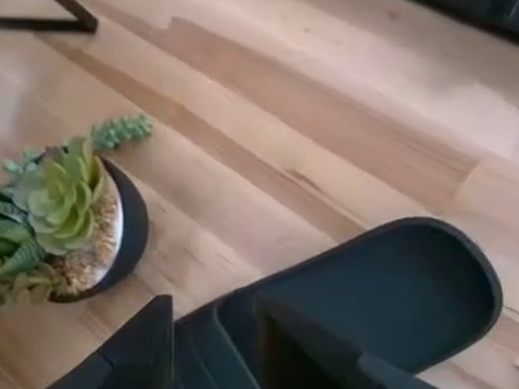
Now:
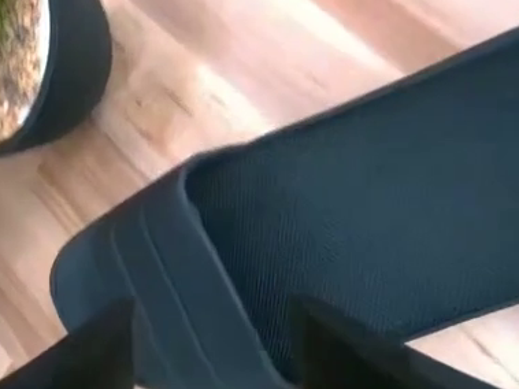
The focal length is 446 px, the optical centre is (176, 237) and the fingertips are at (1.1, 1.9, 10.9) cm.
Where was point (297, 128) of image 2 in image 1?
[276, 278]
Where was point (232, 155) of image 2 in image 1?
[240, 293]
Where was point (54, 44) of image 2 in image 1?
[124, 230]
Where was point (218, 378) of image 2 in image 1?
out of view
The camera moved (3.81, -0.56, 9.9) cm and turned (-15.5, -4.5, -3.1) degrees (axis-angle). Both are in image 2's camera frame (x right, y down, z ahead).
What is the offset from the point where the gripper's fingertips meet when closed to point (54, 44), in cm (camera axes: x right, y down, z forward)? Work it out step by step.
Match in image 1: (124, 230)
Lens distortion: small
With the camera's turn undone = (124, 230) rotated by (15.5, 4.5, 3.1) degrees = (162, 104)
Parallax in x = 162 − 54 = 108 px
Pixels from centre = 162 − 176 = -14 px
Depth = (focal length × move right − pixels from centre × move ahead) / parallax = (446 × 3.81 − (-14) × 9.9) / 108 = (1699.26 − (-138.6)) / 108 = 1837.86 / 108 = 17.0 cm
Right of the camera = (x − centre x) × depth / focal length = (54 − 176) × 17.0 / 446 = -4.7 cm
Down from the camera = (y − centre y) × depth / focal length = (44 − 237) × 17.0 / 446 = -7.4 cm
From the fingertips = (right, down, depth) − fingertips = (-4.7, -7.4, 17.0) − (1.1, 1.9, 10.9) = (-5.8, -9.3, 6.1) cm
Would the fingertips close on that exact spot? no
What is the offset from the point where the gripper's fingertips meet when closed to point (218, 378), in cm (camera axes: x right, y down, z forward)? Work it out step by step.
Match in image 1: out of view, so can't triangulate
Depth ≈ 15.5 cm
Right of the camera = (x − centre x) × depth / focal length = (218 − 176) × 15.5 / 446 = 1.5 cm
Down from the camera = (y − centre y) × depth / focal length = (378 − 237) × 15.5 / 446 = 4.9 cm
From the fingertips = (right, down, depth) − fingertips = (1.5, 4.9, 15.5) − (1.1, 1.9, 10.9) = (0.4, 3.0, 4.6) cm
Would the fingertips close on that exact spot? no
